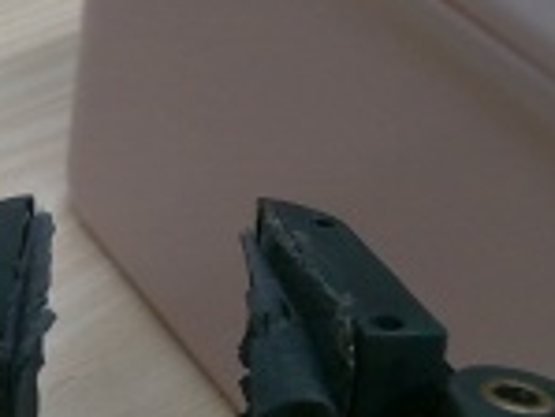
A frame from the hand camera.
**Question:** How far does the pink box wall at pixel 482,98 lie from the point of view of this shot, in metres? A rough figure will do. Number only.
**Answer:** 0.12

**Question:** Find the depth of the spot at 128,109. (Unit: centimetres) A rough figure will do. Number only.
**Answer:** 19

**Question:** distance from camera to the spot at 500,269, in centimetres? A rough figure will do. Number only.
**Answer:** 14

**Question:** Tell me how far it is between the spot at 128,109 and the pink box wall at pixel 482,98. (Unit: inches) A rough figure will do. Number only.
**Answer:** 4

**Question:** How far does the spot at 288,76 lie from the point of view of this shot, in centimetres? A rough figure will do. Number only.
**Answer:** 15

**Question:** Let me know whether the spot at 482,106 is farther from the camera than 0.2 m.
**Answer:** no

